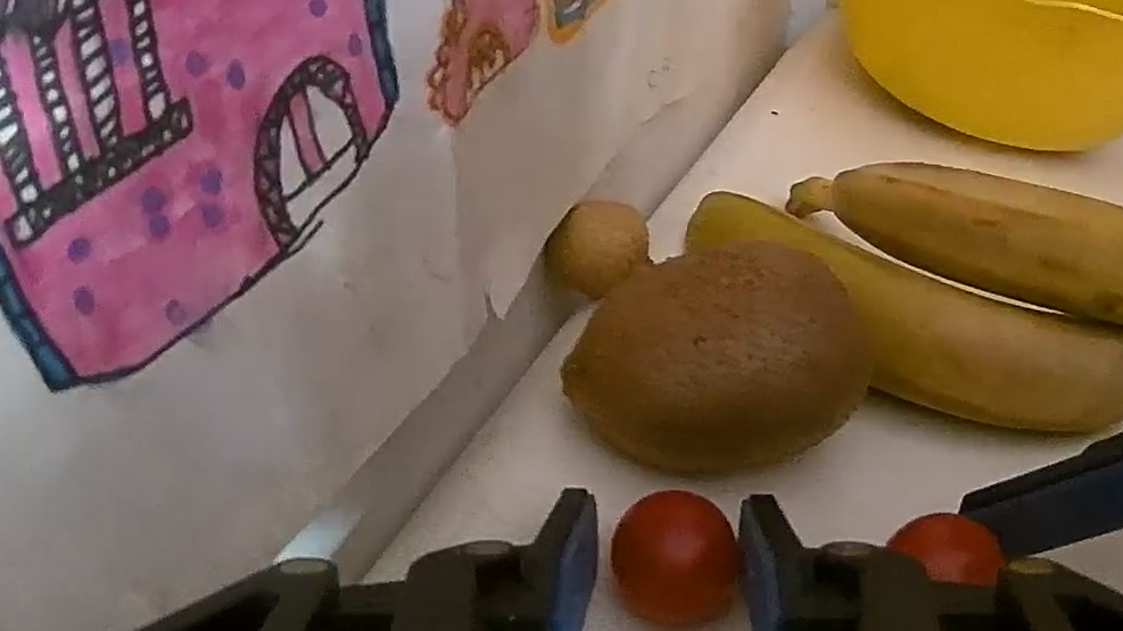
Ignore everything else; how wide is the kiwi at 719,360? 48 millimeters.
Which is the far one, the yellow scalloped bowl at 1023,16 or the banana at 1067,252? The yellow scalloped bowl.
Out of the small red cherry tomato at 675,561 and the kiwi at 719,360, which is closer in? The small red cherry tomato.
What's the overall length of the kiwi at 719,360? 68 millimeters.
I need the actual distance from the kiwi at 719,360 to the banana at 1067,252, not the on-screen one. 94 millimeters.
